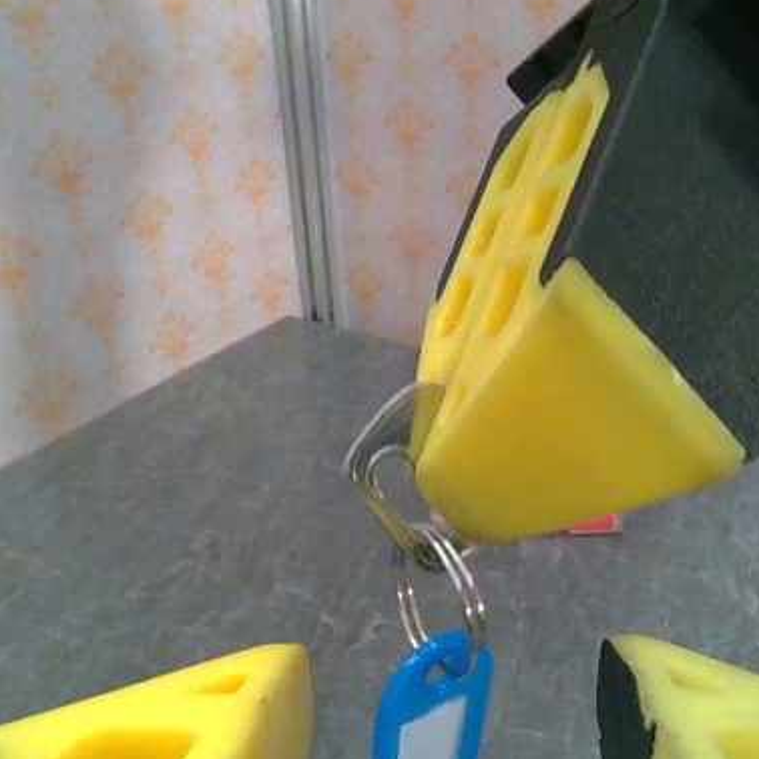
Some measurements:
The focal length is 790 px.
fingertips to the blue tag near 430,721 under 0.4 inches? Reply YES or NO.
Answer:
NO
